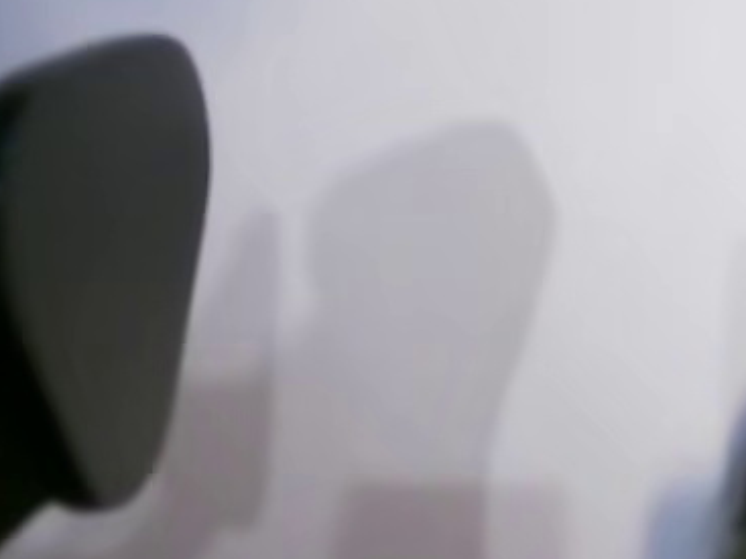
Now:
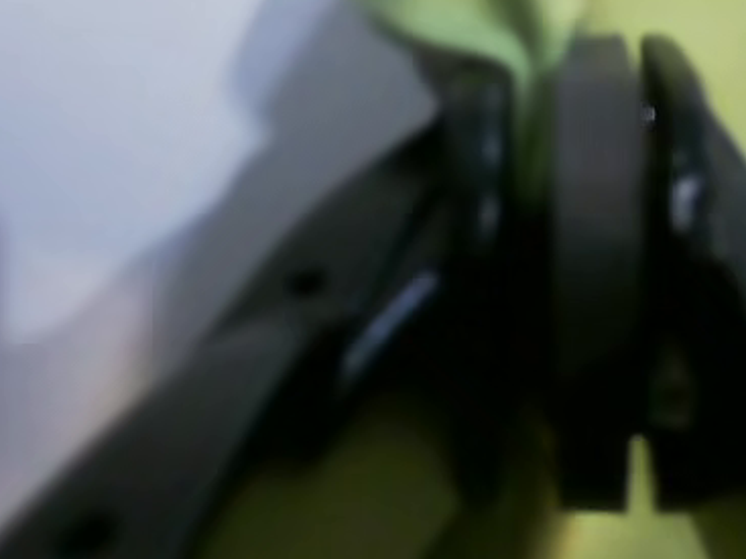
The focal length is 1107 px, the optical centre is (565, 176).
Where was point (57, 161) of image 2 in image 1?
out of view
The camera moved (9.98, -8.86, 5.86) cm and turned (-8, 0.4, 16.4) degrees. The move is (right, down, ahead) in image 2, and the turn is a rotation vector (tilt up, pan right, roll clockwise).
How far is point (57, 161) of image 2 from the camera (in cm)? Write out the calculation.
In image 1: out of view, so can't triangulate
Depth: about 13.3 cm
